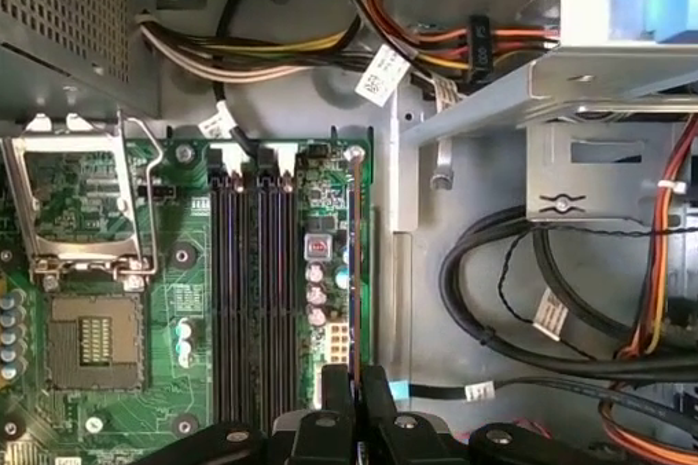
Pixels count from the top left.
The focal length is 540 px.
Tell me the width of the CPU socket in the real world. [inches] 1.6 in
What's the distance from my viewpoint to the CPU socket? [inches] 9.1 in
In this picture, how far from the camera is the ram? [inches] 9.0 in
